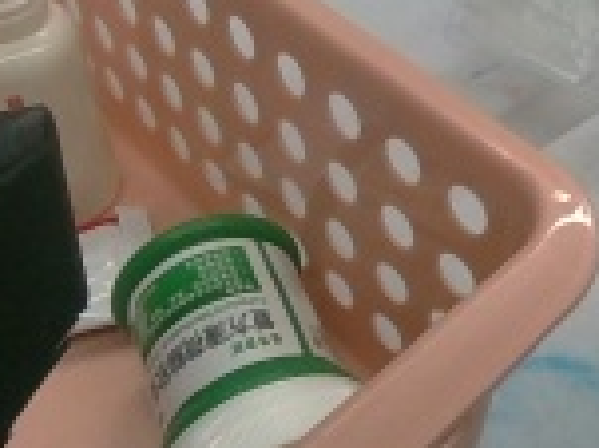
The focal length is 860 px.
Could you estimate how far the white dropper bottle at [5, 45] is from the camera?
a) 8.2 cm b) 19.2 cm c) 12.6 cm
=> b
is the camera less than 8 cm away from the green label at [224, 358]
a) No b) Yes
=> a
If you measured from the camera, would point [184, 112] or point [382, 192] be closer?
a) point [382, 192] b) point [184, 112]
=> a
